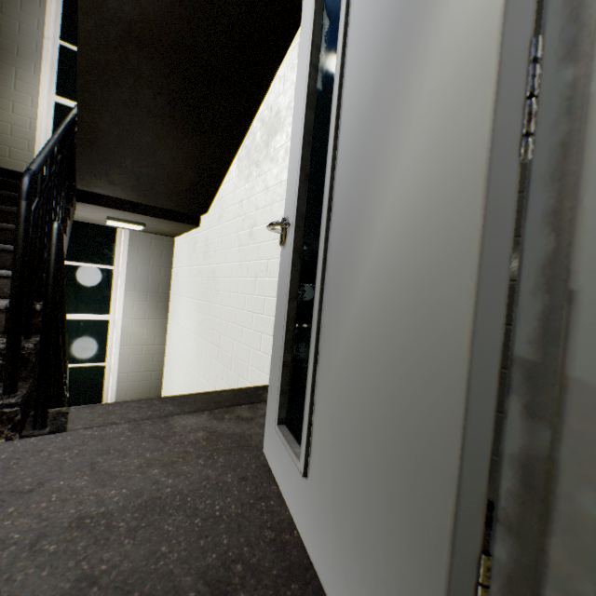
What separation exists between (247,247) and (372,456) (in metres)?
2.71

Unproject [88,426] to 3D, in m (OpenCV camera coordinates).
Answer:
(-1.00, 0.61, 1.42)

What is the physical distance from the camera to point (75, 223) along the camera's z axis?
199 inches

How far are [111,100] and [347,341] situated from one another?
3292 millimetres

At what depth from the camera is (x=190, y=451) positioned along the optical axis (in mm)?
1287

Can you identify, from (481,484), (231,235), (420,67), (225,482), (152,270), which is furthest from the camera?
(152,270)

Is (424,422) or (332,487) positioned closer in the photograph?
(424,422)

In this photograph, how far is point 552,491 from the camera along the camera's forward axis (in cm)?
35

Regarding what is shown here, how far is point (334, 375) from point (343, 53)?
90cm

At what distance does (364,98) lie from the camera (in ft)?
2.40

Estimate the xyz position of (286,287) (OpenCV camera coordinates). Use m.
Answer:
(-0.05, -0.04, 1.20)

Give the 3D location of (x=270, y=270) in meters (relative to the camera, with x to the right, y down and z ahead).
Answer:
(-0.24, -0.24, 2.64)

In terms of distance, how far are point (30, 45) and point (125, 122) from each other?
11.4ft

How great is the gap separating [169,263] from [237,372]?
358cm

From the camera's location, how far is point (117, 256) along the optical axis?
540 centimetres

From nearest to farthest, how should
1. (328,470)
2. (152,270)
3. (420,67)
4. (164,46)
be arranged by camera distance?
(420,67) → (328,470) → (164,46) → (152,270)

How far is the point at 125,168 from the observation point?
131 inches

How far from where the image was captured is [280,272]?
4.24ft

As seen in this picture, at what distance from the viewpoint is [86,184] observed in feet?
11.2

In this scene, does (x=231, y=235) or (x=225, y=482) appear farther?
(x=231, y=235)

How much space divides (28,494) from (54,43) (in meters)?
6.72

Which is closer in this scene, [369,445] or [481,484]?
[481,484]

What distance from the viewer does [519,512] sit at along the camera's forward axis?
403 mm
